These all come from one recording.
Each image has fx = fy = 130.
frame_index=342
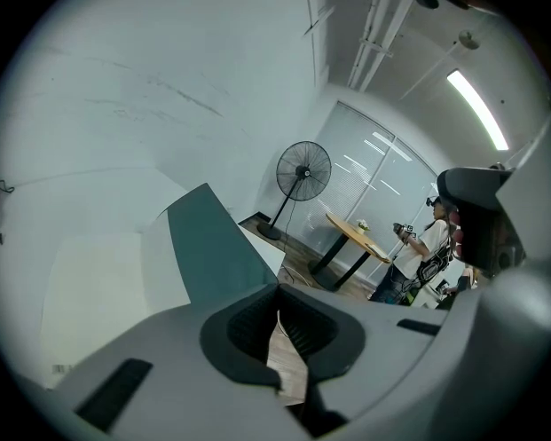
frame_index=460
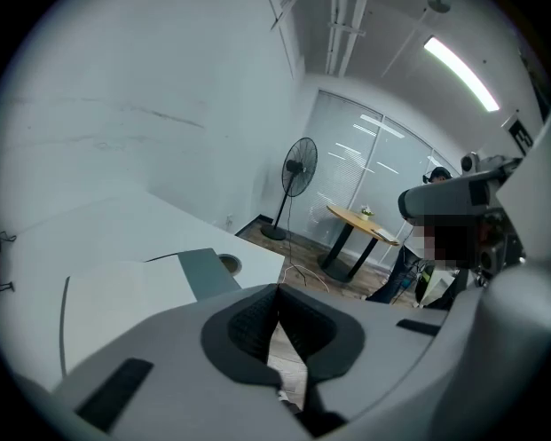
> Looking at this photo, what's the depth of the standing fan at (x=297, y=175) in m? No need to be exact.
1.7 m.
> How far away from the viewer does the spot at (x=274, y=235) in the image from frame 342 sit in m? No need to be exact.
2.1 m.
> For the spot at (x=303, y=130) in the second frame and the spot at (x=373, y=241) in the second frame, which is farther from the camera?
The spot at (x=303, y=130) in the second frame.
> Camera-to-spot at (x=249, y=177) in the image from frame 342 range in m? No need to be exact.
1.3 m.
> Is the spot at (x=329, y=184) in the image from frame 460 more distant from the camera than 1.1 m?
Yes.
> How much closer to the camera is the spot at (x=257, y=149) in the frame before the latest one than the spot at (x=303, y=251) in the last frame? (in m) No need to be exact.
0.8 m.
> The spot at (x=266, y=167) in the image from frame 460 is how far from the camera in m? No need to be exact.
1.8 m.
